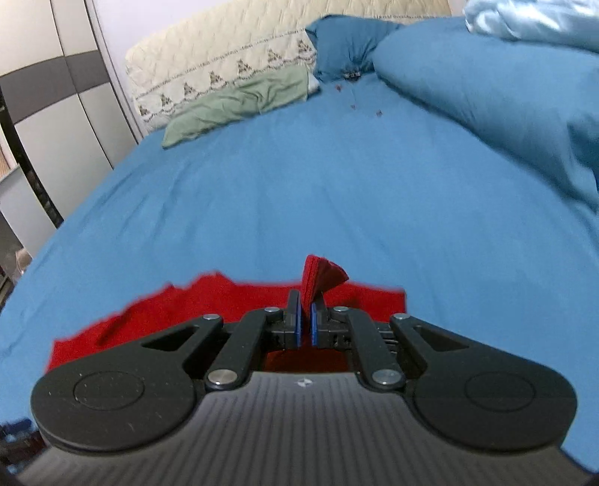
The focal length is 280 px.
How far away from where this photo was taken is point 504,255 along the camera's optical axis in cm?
21.5

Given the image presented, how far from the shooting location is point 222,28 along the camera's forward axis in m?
0.958

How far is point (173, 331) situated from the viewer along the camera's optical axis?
0.079 m

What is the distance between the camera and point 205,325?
8.5cm

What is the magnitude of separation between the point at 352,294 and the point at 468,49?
1.478 ft

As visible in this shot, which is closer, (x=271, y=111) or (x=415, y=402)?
(x=415, y=402)

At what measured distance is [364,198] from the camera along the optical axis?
353 millimetres

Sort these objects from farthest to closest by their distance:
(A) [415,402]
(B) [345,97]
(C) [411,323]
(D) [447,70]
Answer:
(B) [345,97], (D) [447,70], (C) [411,323], (A) [415,402]

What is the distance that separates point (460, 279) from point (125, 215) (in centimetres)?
66.7

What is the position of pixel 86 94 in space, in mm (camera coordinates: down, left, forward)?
(-822, 1234, 1061)

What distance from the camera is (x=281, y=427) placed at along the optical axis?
4.4 centimetres

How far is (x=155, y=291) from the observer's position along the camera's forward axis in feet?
1.043

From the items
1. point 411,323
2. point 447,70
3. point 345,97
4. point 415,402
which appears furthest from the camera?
point 345,97

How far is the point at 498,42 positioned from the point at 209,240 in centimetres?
53.5

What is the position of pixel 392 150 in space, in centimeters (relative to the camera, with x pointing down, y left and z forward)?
(-14.8, -14.6, 43.7)

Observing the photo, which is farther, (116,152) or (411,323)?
(116,152)

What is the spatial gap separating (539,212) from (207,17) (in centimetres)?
139.5

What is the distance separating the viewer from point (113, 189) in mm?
779

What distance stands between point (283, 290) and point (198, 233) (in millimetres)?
205

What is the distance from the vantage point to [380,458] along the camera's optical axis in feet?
0.116

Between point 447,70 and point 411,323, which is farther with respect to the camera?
point 447,70

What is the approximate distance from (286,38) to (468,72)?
0.970m

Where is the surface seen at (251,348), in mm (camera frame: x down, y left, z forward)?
(31, 15, 73)
